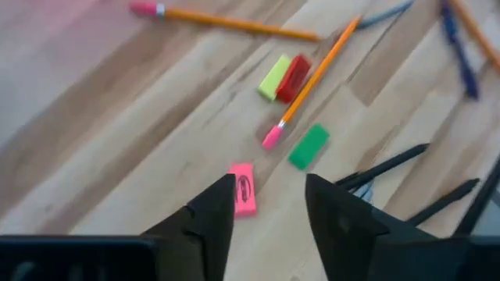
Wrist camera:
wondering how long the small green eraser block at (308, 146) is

Around 5.2 centimeters

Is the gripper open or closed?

It is open

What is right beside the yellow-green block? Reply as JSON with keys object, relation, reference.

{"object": "red block", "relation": "next to", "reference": "yellow-green block"}

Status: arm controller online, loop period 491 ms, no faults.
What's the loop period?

491 ms

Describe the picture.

A dark gripper is above a wood-grain surface scattered with small coloured blocks, orange pencils with pink ends, and dark pen-like objects.

